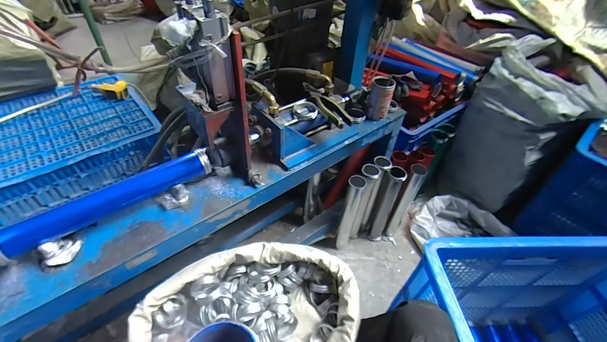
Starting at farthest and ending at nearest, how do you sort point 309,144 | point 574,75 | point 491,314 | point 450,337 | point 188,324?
point 574,75 > point 491,314 > point 309,144 > point 188,324 > point 450,337

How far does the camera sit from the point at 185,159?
58.6 cm

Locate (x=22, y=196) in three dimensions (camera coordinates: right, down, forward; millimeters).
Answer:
(-783, 72, 810)

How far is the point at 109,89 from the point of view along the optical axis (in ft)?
3.35

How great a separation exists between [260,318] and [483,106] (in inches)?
40.21

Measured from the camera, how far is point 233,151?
2.082 ft

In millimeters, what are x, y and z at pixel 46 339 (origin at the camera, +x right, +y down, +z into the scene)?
(-651, 425, 736)

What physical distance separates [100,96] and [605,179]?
157.9cm

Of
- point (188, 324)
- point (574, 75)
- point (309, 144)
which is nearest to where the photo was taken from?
point (188, 324)

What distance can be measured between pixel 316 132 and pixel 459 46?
91.0 cm

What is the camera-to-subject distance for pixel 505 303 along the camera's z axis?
0.88m

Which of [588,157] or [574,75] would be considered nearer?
[588,157]

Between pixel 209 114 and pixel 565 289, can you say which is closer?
pixel 209 114

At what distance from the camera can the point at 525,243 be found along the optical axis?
0.60 metres

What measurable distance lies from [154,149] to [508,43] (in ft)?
4.33

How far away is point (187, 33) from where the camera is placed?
1.322ft

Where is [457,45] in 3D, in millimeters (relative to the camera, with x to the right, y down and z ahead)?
(669, -546, 1265)

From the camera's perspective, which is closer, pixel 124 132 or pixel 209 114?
pixel 209 114

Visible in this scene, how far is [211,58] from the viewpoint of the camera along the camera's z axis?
0.45 meters

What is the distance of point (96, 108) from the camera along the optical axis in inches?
39.38

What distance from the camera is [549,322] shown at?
827 mm

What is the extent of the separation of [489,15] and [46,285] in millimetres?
1587

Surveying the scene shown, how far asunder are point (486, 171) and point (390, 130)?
1.611ft
